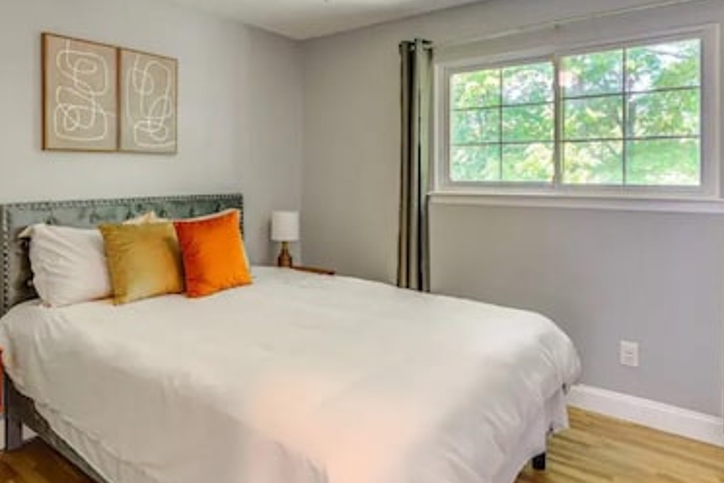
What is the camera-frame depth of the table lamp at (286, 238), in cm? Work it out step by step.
Edges: (284, 210), (284, 267)
True span parallel to the image plane ≈ 40.1 cm
Apparent span = 267 - 210 = 57 px
Focal length ≈ 550 px
Depth = focal length · true span / apparent span = 550 · 40.1 / 57 = 386.9 cm
